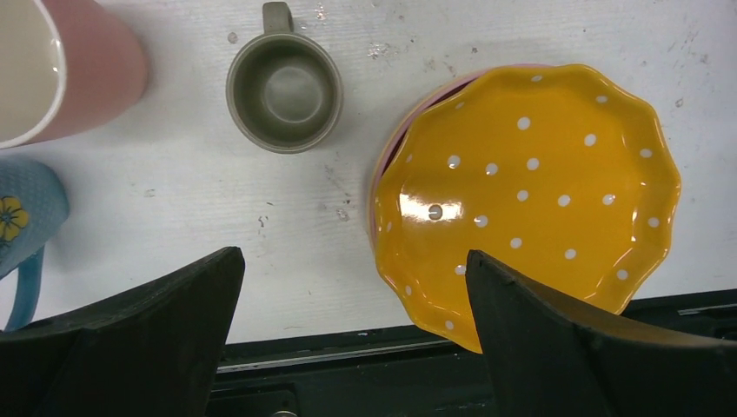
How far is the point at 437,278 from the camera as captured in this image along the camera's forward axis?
267 mm

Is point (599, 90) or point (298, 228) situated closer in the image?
point (599, 90)

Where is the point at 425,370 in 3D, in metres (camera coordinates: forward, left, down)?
(0.350, -0.055, 0.147)

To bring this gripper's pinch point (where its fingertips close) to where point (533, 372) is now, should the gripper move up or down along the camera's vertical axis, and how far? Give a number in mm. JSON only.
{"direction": "down", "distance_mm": 21}

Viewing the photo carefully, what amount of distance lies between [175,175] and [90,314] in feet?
0.706

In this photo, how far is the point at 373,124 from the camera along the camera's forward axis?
0.275 metres

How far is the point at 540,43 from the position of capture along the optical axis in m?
0.268

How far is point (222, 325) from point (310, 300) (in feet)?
0.626

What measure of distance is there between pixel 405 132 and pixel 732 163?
0.291m

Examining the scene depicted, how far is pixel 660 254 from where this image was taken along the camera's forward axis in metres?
0.248

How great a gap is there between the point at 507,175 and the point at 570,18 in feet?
0.415

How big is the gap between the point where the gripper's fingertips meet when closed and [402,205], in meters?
0.106

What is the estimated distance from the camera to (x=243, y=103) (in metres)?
0.225

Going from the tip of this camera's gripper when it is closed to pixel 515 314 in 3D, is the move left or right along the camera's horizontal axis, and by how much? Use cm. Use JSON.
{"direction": "right", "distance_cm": 4.4}

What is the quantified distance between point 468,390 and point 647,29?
336 mm

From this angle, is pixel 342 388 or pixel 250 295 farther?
pixel 342 388

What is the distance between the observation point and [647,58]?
0.911 ft

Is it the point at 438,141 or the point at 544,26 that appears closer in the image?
the point at 438,141

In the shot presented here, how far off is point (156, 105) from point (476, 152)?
219 mm

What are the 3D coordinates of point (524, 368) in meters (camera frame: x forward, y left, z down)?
(0.093, -0.039, 0.039)

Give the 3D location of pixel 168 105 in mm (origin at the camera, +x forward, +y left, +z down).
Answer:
(259, 137, -75)

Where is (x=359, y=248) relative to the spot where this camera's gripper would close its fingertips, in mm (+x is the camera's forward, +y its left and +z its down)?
(156, 1, 12)

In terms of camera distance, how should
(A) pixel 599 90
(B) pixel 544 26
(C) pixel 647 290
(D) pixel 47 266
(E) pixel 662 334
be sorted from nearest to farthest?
(E) pixel 662 334 → (A) pixel 599 90 → (B) pixel 544 26 → (D) pixel 47 266 → (C) pixel 647 290

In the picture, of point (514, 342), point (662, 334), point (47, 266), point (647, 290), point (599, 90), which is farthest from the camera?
point (647, 290)

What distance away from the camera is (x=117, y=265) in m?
0.292

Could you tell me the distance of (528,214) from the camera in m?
0.254

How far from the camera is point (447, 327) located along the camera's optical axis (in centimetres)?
26.7
